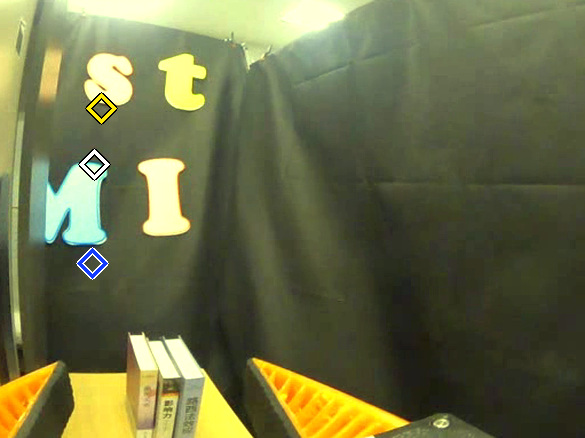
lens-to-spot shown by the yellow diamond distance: 109.7 centimetres
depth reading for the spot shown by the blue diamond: 108.4 centimetres
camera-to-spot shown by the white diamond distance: 108.7 centimetres
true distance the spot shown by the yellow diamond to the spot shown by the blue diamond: 61.6 centimetres
